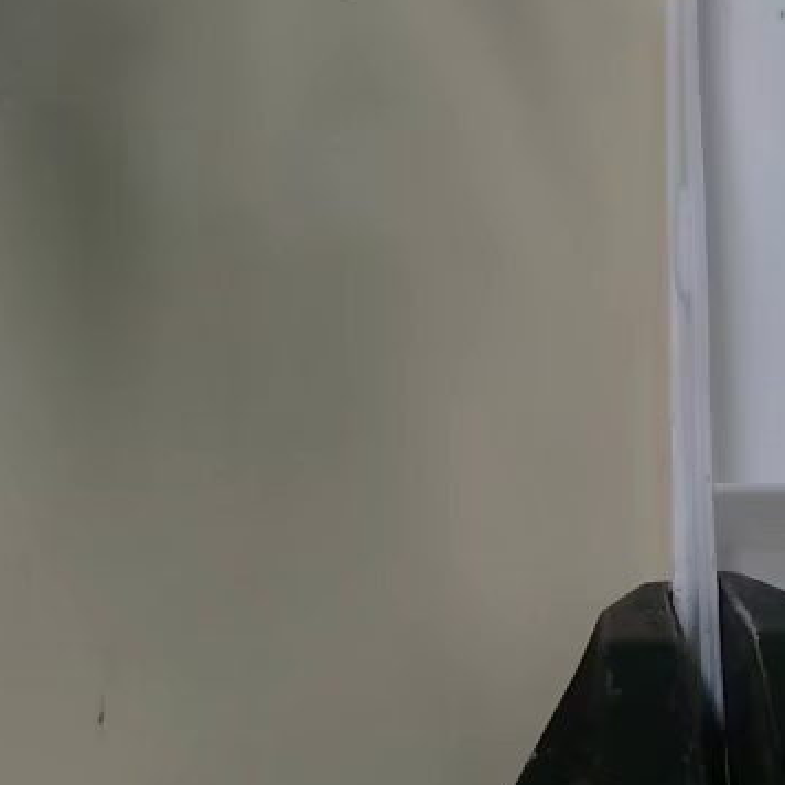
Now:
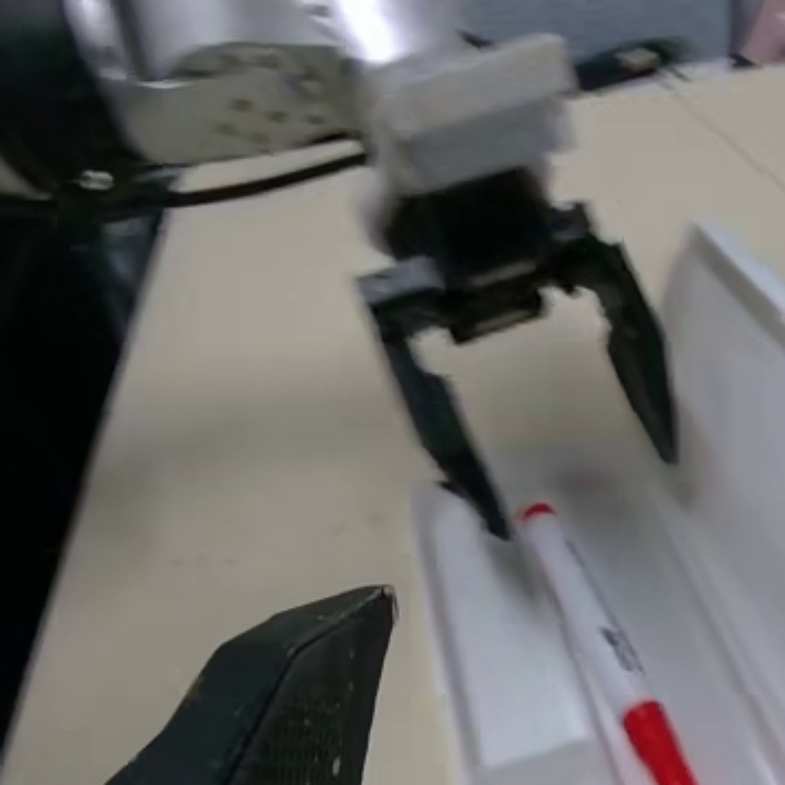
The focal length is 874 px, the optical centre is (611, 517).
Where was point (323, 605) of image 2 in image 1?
on the gripper
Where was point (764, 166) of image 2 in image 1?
out of view
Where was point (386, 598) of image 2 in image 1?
on the gripper
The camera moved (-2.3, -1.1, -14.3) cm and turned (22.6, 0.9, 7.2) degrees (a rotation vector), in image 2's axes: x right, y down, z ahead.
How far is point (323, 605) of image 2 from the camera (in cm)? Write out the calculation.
Match in image 1: it moves with the camera, so can't triangulate
Depth ≈ 9.2 cm
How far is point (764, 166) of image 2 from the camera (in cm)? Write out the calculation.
Match in image 1: out of view, so can't triangulate
Depth ≈ 61.8 cm
